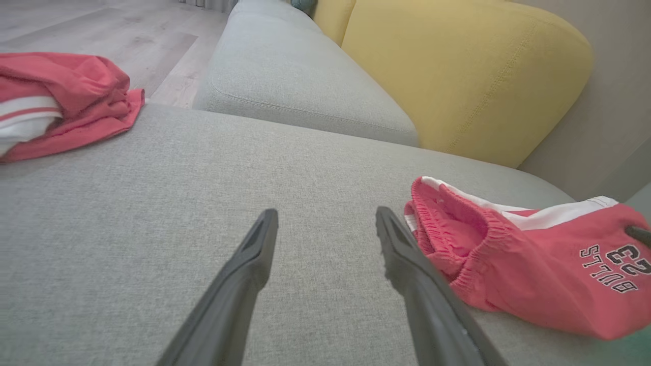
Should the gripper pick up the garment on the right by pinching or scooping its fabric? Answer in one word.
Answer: Pinching
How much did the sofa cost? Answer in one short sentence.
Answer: I can't tell its price from the photo.
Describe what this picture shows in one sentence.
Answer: A two-fingered gripper is held over a grey sofa with a yellow cushion, with a crumpled red and white garment lying on each side.
Distance of the point at pixel (457, 77) from the lens?
Answer: 62.4cm.
Give the depth of the point at (545, 214) relative to the camera.
Answer: 25.9cm.
